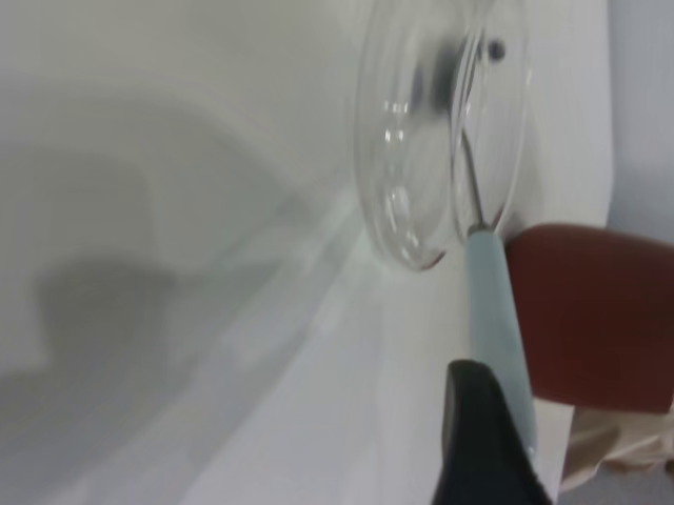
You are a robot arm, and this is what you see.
Who's farther from the camera here, point <192, 445> or point <56, 133>?
(a) point <192, 445>
(b) point <56, 133>

a

Quick one: point <354, 367> nearer the lens than point <458, 234>?
(a) Yes
(b) No

a

If you measured from the camera, would point <97, 17> or point <354, 412> be closer?
(a) point <97, 17>
(b) point <354, 412>

a

is point <338, 396> closer than 13 in to the camera
(a) Yes
(b) No

a

What's the as-the-crow-flies distance from point <458, 234> to point <56, 133>?
(a) 7.9 in
(b) 12.9 in
(c) 4.8 in

a

Next, the distance between point <97, 17> and point <192, 445>.
(a) 3.2 in
(b) 24.5 in
(c) 6.3 in
(d) 12.4 in

a

